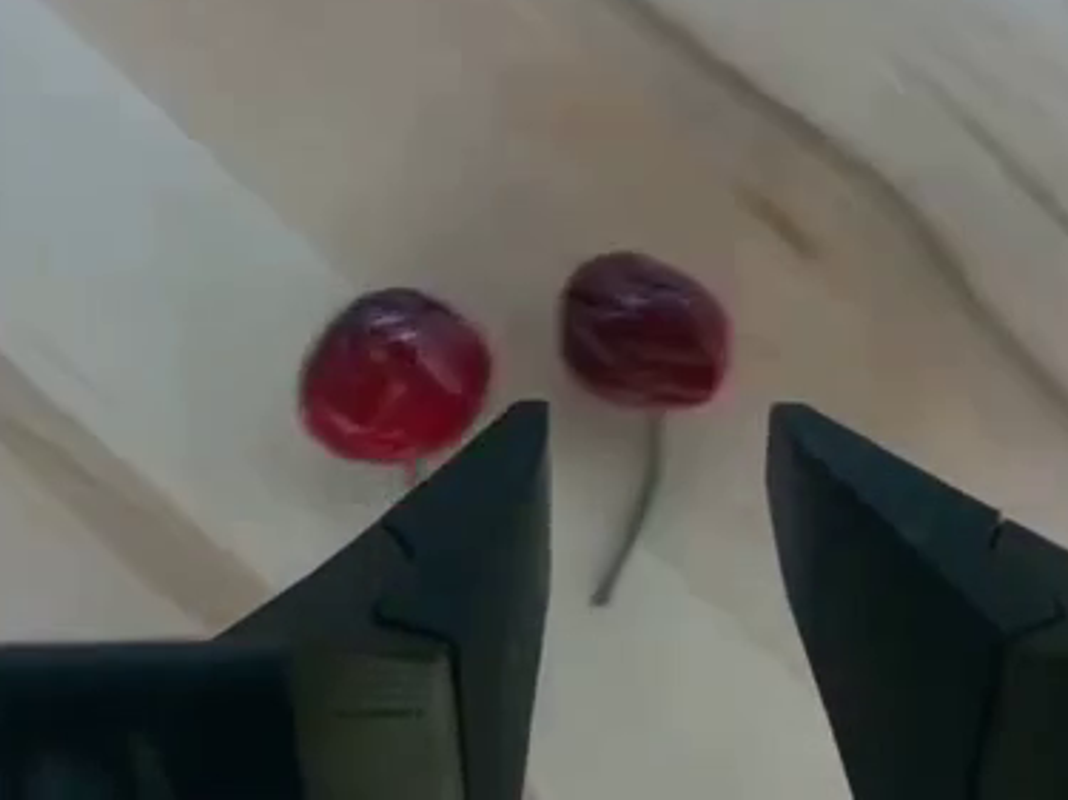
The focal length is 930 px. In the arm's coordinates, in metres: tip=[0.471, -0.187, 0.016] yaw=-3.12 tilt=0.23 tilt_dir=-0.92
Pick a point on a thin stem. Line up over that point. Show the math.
Thin stem: at (650, 454)
Spot straight below the gripper: (687, 418)
Offset right in the image ≈ -0.005 m
Offset up in the image ≈ -0.008 m
Image right, in the arm's axes = (cos(yaw), sin(yaw)) = (cos(-3.12), sin(-3.12)) = (-1.000, -0.022)
Image up, in the arm's axes = (-sin(yaw), cos(yaw)) = (0.022, -1.000)
Move = offset right × image right + offset up × image up = -0.005 × (-1.000, -0.022) + (-0.008) × (0.022, -1.000) = (0.005, 0.008) m
Goal = tip + move = (0.471, -0.187) + (0.005, 0.008) = (0.476, -0.179) m
Distance to move = √(0.005² + 0.008²) = 0.009 m
Lined up already (within 0.02 m)? 0.009 < 0.02, so yes
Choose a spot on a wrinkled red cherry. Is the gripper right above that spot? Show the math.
Wrinkled red cherry: at (400, 360)
Spot straight below the gripper: (687, 418)
Offset right in the image ≈ -0.033 m
Offset up in the image ≈ 0.009 m
Image right, in the arm's axes = (cos(yaw), sin(yaw)) = (cos(-3.12), sin(-3.12)) = (-1.000, -0.022)
Image up, in the arm's axes = (-sin(yaw), cos(yaw)) = (0.022, -1.000)
Move = offset right × image right + offset up × image up = -0.033 × (-1.000, -0.022) + 0.009 × (0.022, -1.000) = (0.033, -0.008) m
Goal = tip + move = (0.471, -0.187) + (0.033, -0.008) = (0.504, -0.195) m
Distance to move = √(0.033² + (-0.008)²) = 0.034 m
Lined up (within 0.02 m)? 0.034 ≥ 0.02, so no
